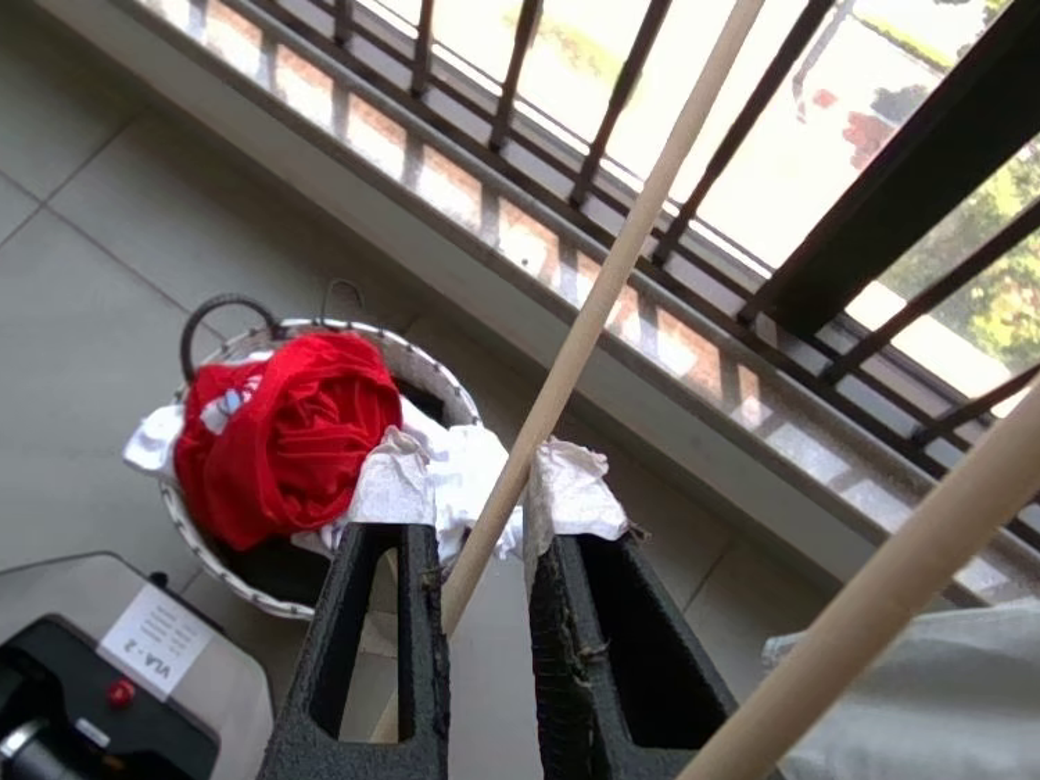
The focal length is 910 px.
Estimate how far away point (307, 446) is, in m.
0.93
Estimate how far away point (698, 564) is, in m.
1.35
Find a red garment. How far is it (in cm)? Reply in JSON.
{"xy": [266, 476], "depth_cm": 92.0}
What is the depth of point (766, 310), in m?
1.10
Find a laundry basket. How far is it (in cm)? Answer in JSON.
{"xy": [272, 573], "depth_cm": 100.7}
